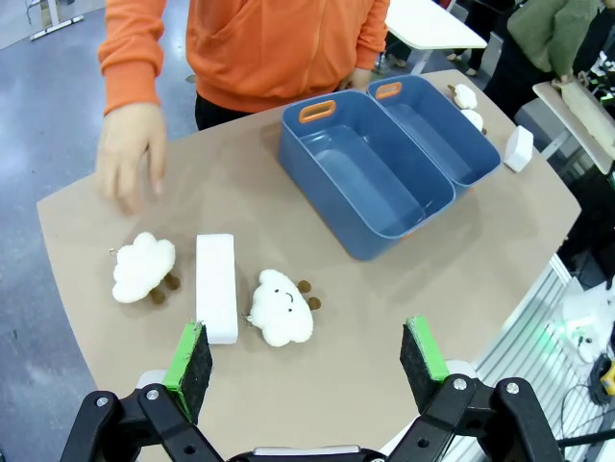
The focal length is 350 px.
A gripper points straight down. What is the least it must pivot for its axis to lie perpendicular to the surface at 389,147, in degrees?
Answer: 89 degrees.
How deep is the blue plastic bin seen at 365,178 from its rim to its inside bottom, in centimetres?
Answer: 8.8 centimetres.
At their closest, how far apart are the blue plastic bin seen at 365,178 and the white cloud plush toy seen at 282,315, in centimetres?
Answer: 11.1 centimetres.
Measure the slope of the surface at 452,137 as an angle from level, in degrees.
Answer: 85 degrees.
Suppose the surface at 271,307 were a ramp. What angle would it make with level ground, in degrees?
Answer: 15 degrees.
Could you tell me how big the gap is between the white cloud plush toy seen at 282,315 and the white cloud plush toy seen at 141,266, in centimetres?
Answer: 11.9 centimetres.
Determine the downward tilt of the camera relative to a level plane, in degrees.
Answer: 57 degrees.
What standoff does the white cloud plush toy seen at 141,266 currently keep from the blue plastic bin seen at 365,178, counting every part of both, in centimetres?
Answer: 22.0 centimetres.
